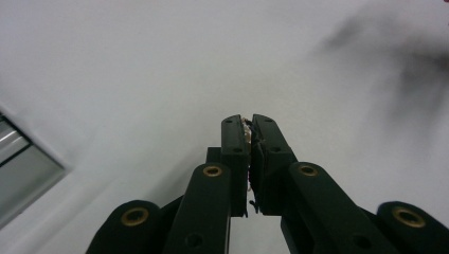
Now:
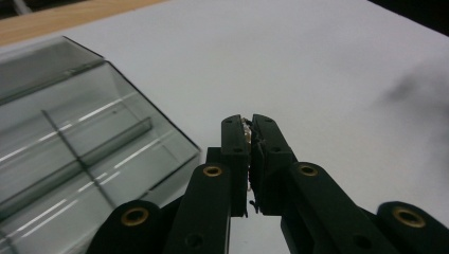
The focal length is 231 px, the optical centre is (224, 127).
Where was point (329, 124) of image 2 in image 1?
[256, 85]
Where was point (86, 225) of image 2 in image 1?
out of view
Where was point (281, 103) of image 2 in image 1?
[196, 66]
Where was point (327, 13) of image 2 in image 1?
out of view
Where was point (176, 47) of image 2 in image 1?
[64, 11]
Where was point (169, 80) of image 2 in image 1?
[50, 55]
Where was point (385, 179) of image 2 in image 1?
[319, 142]
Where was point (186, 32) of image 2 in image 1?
out of view
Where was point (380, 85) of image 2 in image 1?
[320, 33]
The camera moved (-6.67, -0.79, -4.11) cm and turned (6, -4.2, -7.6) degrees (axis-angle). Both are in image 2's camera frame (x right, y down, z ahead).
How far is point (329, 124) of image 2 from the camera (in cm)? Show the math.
In image 1: (256, 85)
Lens distortion: small
Corrected for the turn = (256, 85) rotated by (-6, 4.2, 7.6) degrees = (277, 115)
Parallax in x = 277 − 329 = -52 px
Pixels from centre = 277 − 224 = 53 px
Depth = (focal length × move right − pixels from centre × move ahead) ÷ parallax = (231 × (-6.67) − 53 × (-4.11)) ÷ (-52) = (-1540.77 − (-217.83)) ÷ (-52) = -1322.94 ÷ (-52) = 25.4 cm
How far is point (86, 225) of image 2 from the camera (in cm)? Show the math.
In image 1: out of view, so can't triangulate
Depth by eye ≈ 16.0 cm
